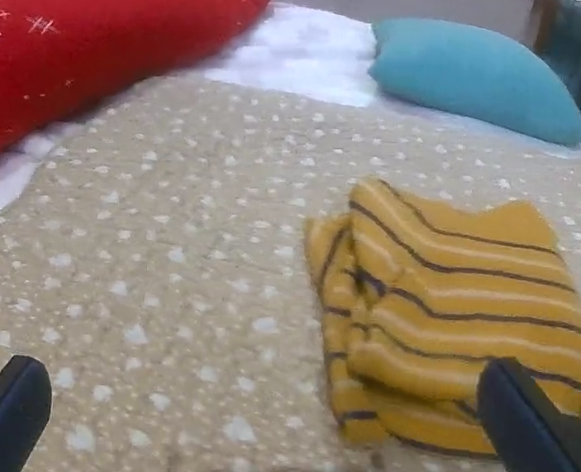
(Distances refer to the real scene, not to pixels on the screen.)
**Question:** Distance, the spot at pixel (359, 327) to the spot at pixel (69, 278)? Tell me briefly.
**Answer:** 0.220 meters

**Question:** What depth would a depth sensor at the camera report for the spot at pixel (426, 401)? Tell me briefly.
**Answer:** Maybe 0.293 meters.

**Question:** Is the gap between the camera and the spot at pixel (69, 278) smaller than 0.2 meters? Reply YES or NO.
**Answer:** NO

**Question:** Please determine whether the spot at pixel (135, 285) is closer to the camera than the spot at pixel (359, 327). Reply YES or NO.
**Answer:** NO

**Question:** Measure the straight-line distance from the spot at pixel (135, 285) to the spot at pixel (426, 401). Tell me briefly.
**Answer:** Straight line: 0.228 meters.

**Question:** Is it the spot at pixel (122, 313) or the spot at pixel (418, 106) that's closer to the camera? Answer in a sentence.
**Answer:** That's the spot at pixel (122, 313).

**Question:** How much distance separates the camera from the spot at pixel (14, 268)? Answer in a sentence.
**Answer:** The spot at pixel (14, 268) sits about 0.360 meters away.

